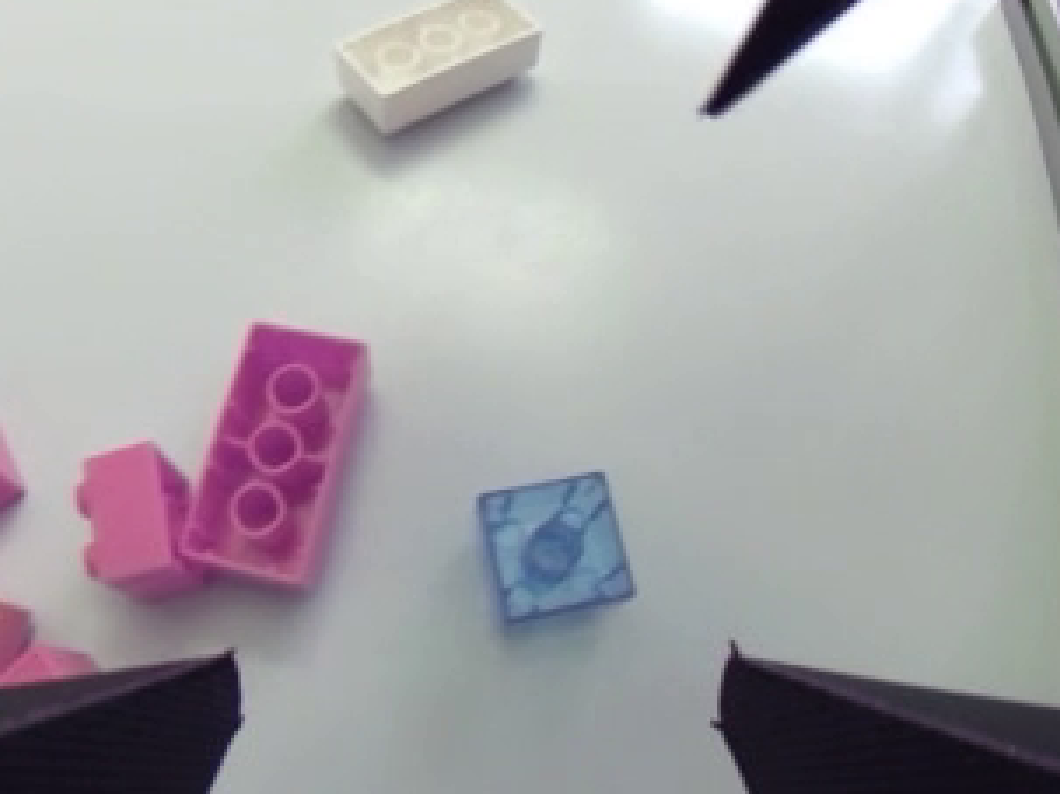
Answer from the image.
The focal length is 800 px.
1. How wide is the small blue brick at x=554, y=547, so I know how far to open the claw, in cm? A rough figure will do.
approx. 3 centimetres
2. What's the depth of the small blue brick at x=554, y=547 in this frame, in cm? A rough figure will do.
approx. 19 centimetres
